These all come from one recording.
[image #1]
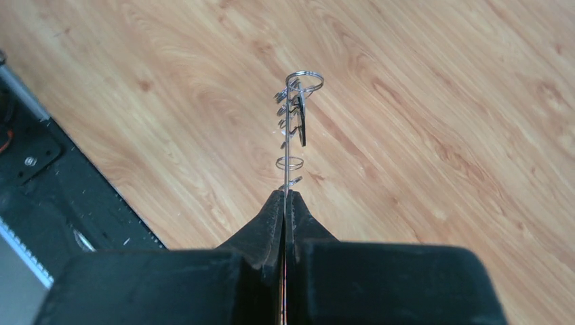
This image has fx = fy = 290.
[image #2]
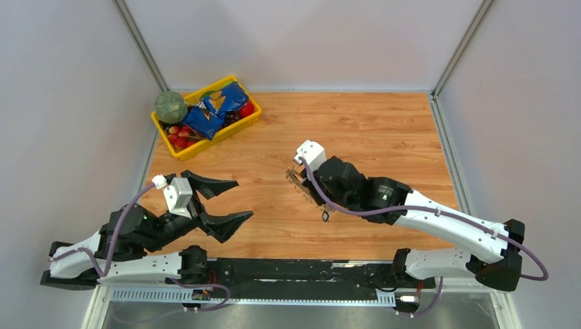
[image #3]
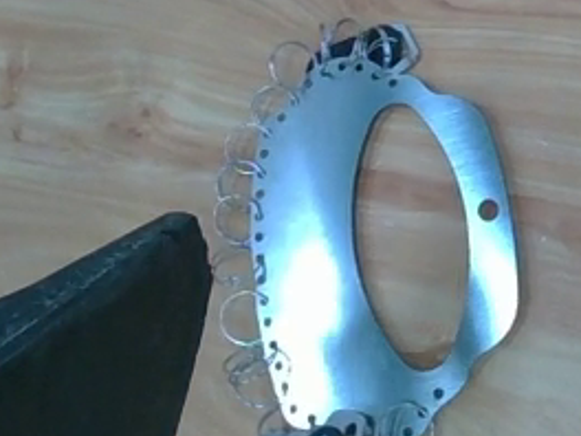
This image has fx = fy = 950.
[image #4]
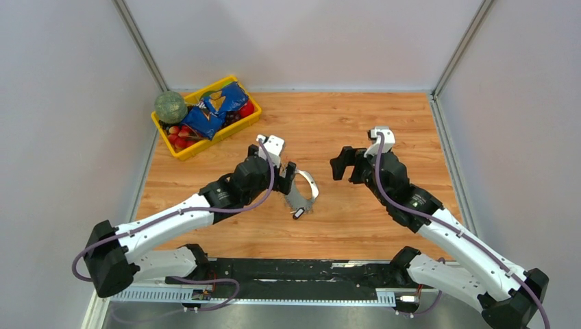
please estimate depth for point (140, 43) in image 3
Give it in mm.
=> 497 millimeters.
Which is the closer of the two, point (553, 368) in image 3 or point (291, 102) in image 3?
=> Point (553, 368) in image 3 is in front.
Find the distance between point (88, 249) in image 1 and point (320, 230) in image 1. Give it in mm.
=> Close to 373 millimeters.
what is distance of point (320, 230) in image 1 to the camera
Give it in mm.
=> Around 90 millimeters.
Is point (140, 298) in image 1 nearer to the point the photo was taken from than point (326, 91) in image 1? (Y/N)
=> Y
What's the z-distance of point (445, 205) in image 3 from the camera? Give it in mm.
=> 396 millimeters or so.
